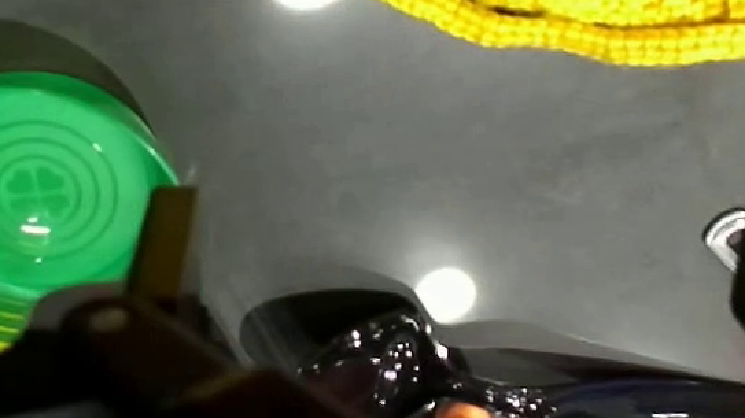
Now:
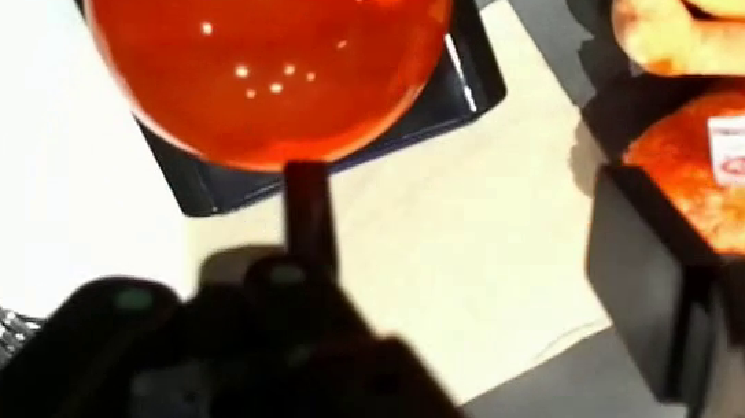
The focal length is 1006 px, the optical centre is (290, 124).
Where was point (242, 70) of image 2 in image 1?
out of view
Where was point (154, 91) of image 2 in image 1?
out of view
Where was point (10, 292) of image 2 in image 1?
out of view
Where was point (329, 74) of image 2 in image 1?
out of view
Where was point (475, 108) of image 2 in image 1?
out of view
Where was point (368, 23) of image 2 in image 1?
out of view
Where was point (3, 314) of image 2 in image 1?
out of view
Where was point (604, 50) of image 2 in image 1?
out of view
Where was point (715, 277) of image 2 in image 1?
on the gripper
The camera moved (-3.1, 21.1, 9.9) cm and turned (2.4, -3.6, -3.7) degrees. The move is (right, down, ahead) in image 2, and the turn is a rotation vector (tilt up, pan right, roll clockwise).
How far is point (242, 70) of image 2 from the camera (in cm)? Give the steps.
Same point in image 1: out of view, so can't triangulate
Estimated depth ~ 22.3 cm
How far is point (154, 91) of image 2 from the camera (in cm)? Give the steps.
Same point in image 1: out of view, so can't triangulate
Estimated depth ~ 23.3 cm
